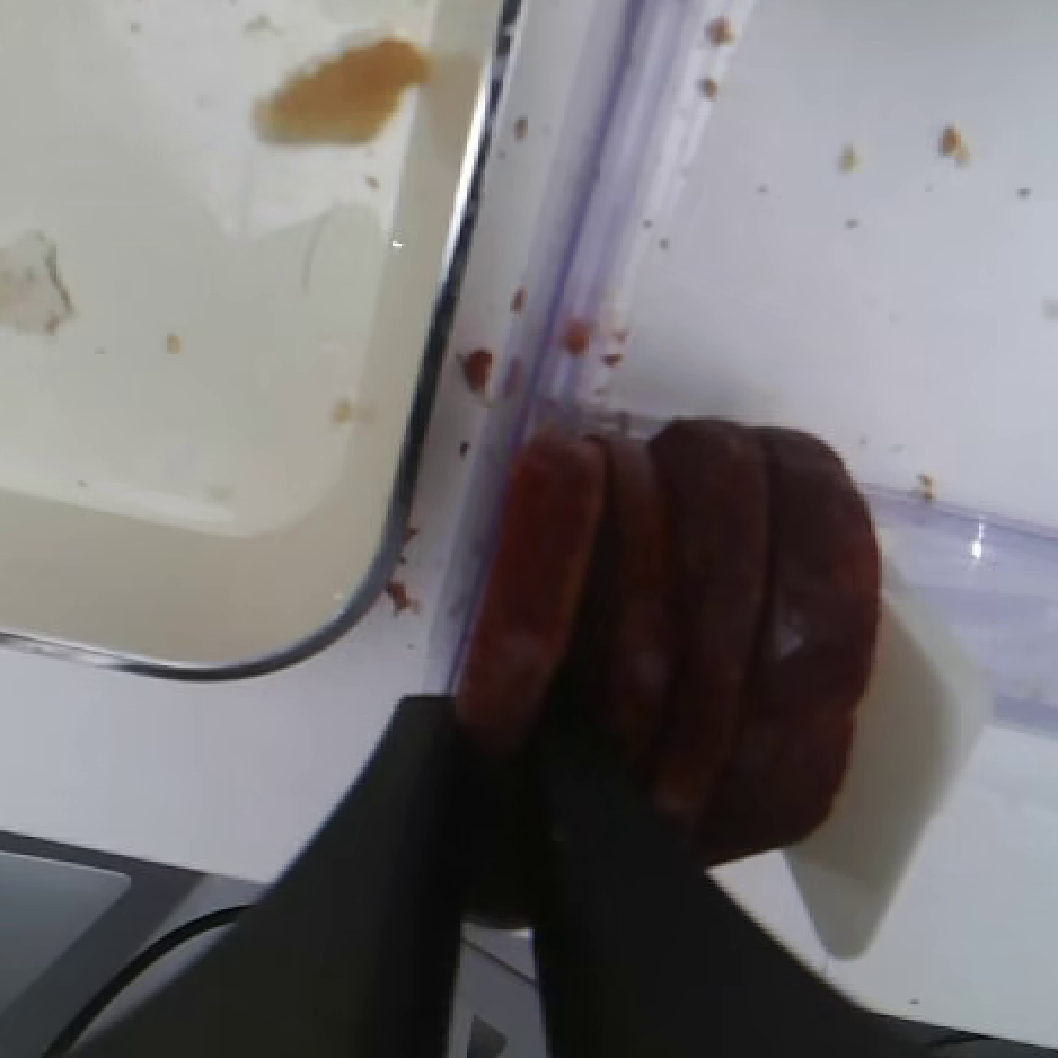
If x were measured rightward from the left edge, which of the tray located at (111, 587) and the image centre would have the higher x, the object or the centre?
the centre
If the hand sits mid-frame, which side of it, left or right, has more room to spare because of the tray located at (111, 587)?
right
